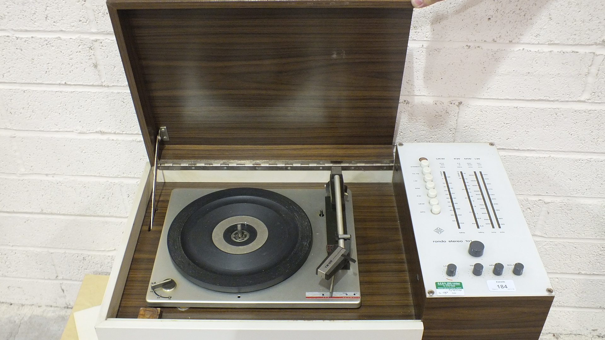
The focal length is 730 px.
Q: distance camera the black rubber platter @ [244, 265]
Round it.
A: ~1.2 m.
Q: How far into the scene is the turntable @ [257, 249], counting from the camera? Round it.
A: ~1.2 m.
Q: Give the depth of the lid support stay @ [160, 137] relative to the camera. Round it.
A: ~1.4 m.
Q: How far away does the white control panel @ [469, 223] sit from the point where this was shot? Round it.
A: ~1.2 m.
Q: Distance of point [189, 79] from the lens? Round it.
A: ~1.3 m.
Q: Depth reading at point [383, 24]? Round it.
A: ~1.2 m.
Q: Could you work out the distance between the turntable @ [257, 249] and the white control panel @ [469, 223]? Round it.
A: ~0.4 m.
Q: What's the distance to point [411, 175] from the camera position? Round it.
A: ~1.3 m.
